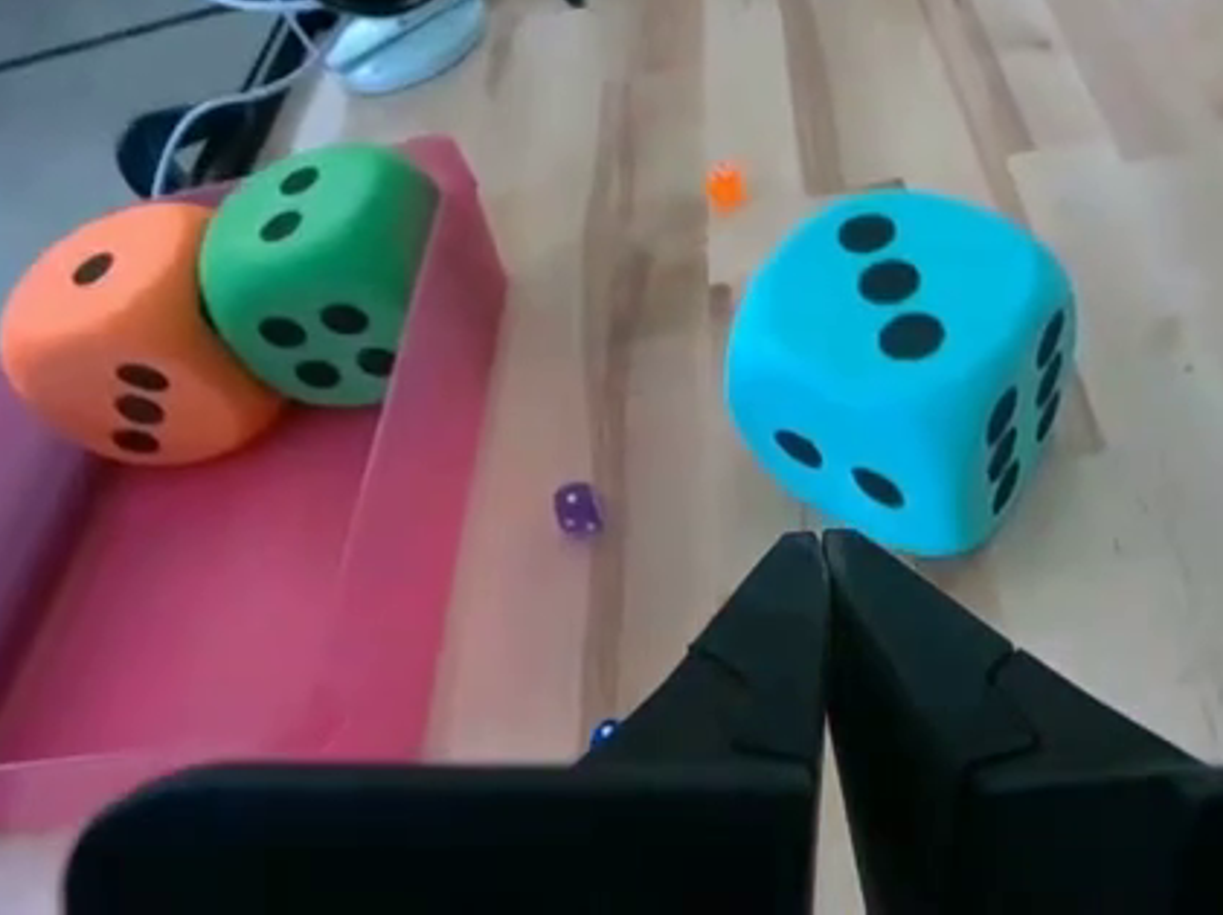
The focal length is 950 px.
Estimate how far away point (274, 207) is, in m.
0.35
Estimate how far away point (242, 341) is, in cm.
35.5
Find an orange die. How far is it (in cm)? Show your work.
Location: (120, 364)
Edge pixels: (83, 227), (169, 462)
Span in pixels = sqrt((169 - 83)^2 + (462 - 227)^2) = 250 px
Real span ≈ 9.9 cm
Distance = focal length * real span / span in pixels = 950 * 9.9 / 250 = 37.6 cm
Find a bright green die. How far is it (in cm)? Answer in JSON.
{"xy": [312, 248], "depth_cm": 33.6}
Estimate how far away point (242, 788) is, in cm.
3.5
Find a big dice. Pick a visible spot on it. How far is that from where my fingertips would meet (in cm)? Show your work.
Where the fingertips would meet: at (824, 565), depth ≈ 11.0 cm
Big dice: at (907, 332), depth ≈ 24.8 cm
Ahead = object depth - fingertip depth = 24.8 - 11.0 = 13.8 cm
Right of the fingertips ≈ 3.5 cm
Down from the fingertips ≈ -3.7 cm
Total distance = sqrt(ahead^2 + right^2 + down^2) = sqrt(13.8^2 + 3.5^2 + (-3.7)^2) = 14.7 cm
